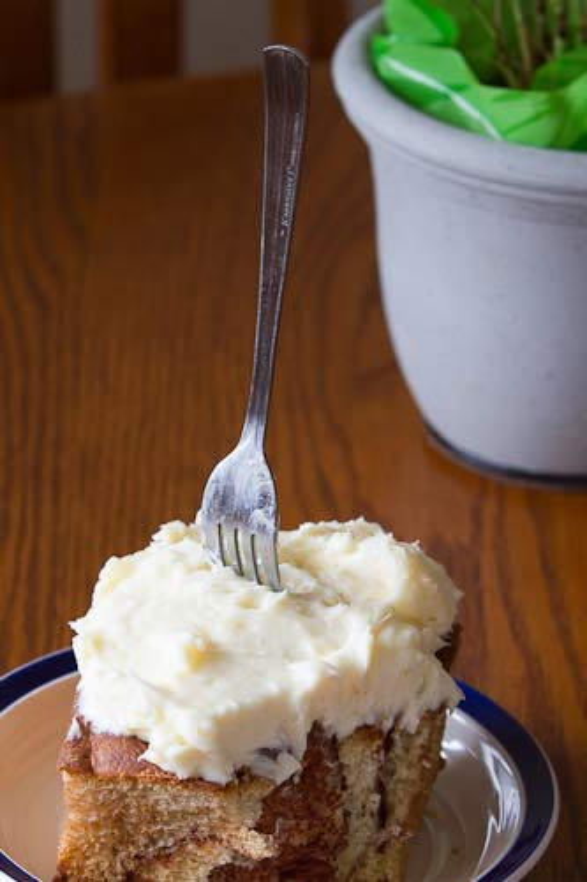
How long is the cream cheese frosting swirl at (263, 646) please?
10.5 centimetres, roughly.
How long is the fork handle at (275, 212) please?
11.5 centimetres, roughly.
